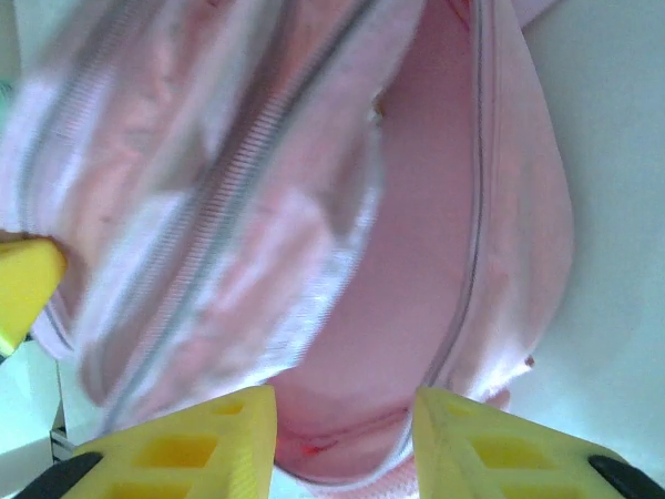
Can you tell how far the surface at (x=601, y=53) is from the camera (centimeters)? Roughly 19.5 cm.
Depth to the surface at (x=561, y=61), please. In centimeters, please. The surface at (x=561, y=61) sits about 20.5 cm away.
What is the Euclidean distance between the surface at (x=320, y=349) and the surface at (x=555, y=357) (centimeters)? The distance is about 14.0 cm.
Pick the farther one: the surface at (x=555, y=357) or the surface at (x=320, y=349). The surface at (x=320, y=349) sits farther back.
distance from camera to the surface at (x=392, y=105) (centimeters)? The camera is 23.7 cm from the surface at (x=392, y=105).
how far away is the surface at (x=504, y=232) from the camera in this shot
In centimeters, please. Roughly 18.1 cm.
How far is the surface at (x=560, y=344) from where the picture was taken (centimeters)? Maybe 21.6 cm.
